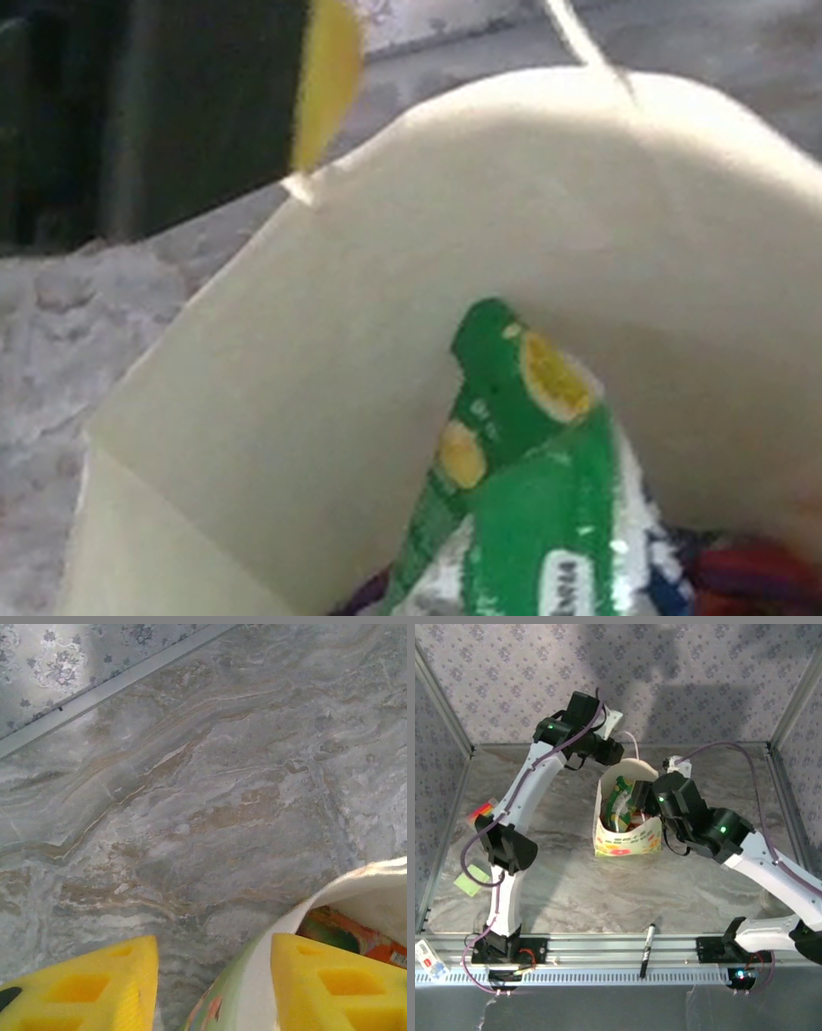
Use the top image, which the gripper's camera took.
Operator: What's the z-distance of the point at (440, 145) from the camera?
Options: 0.9 inches | 2.1 inches | 4.5 inches | 9.9 inches
Robot: 9.9 inches
Operator: The bag at pixel (194, 611) is how far from the camera?
Options: 20.2 inches | 38.1 inches | 10.7 inches
Robot: 10.7 inches
Operator: The point at (51, 265) nearer to the lens than the point at (57, 549)?
Options: No | Yes
Robot: No
Operator: Give me the range from the camera to the point at (428, 256).
Options: 44.9 inches | 10.9 inches | 5.3 inches | 22.1 inches
Robot: 10.9 inches
